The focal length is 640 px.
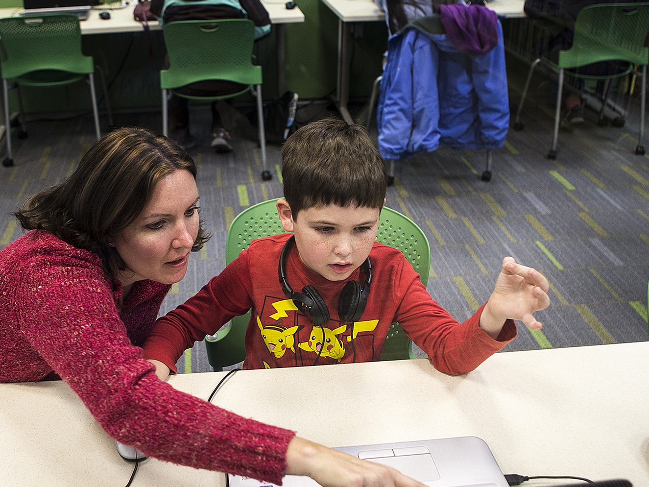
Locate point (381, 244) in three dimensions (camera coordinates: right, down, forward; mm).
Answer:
(117, 1, 1349)

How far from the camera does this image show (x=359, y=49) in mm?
4232

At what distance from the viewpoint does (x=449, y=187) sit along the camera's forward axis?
3295 mm

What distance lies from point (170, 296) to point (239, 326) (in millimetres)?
1057

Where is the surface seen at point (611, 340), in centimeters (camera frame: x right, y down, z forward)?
(96, 33, 225)

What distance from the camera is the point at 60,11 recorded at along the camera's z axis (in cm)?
359

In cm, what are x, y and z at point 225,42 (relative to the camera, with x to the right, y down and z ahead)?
(-49, -98, 309)

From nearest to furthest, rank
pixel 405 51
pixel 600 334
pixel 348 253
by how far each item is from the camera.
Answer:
pixel 348 253 → pixel 600 334 → pixel 405 51

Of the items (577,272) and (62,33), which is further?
(62,33)

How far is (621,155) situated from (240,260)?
3.07 m

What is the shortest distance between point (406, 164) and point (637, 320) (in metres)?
1.55

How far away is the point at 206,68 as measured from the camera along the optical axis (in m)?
3.16

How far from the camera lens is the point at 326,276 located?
3.68 ft

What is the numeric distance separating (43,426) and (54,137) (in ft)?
10.7

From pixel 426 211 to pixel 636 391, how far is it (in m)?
2.03

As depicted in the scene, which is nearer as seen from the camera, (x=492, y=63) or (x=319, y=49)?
(x=492, y=63)

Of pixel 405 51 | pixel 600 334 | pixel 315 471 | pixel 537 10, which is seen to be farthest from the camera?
pixel 537 10

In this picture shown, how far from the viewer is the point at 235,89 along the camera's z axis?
3299mm

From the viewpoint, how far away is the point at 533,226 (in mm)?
2932

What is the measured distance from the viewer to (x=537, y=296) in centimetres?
93

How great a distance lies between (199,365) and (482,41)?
190 centimetres

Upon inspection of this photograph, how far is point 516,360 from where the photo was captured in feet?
3.64

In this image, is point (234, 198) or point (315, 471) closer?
point (315, 471)
